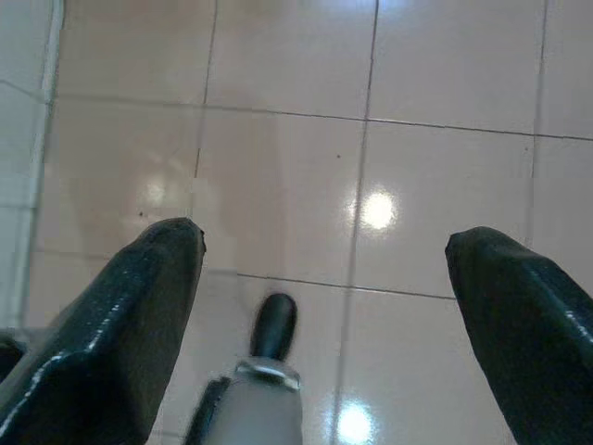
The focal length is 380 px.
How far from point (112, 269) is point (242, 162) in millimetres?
616

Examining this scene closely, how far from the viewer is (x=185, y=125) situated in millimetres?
683

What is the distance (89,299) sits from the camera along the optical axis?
0.061 metres

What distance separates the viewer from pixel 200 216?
2.192 ft

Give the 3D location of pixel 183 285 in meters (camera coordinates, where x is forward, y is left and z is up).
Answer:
(0.084, 0.025, -0.015)

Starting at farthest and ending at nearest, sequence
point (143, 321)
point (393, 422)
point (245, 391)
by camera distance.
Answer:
point (393, 422), point (245, 391), point (143, 321)

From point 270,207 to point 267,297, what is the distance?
0.515 ft

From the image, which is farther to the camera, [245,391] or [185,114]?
[185,114]

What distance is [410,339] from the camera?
63.0cm

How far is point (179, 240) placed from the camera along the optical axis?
8.6 centimetres

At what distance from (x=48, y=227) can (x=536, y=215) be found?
858 mm

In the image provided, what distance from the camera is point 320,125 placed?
2.192 ft

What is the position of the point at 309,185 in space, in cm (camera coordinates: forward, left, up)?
(66.1, -2.3, 5.7)

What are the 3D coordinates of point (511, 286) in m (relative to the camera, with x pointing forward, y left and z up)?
(0.072, -0.042, -0.013)

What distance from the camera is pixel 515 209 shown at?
0.635 m

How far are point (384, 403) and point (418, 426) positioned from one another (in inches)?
2.56

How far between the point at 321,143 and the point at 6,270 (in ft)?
1.979

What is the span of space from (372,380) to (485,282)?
0.612 meters

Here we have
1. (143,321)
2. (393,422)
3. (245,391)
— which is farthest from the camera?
(393,422)

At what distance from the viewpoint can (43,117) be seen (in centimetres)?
69.3

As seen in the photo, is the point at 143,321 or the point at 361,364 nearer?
the point at 143,321

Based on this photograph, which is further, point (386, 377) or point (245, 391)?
point (386, 377)

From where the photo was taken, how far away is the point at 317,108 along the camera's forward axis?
671 millimetres
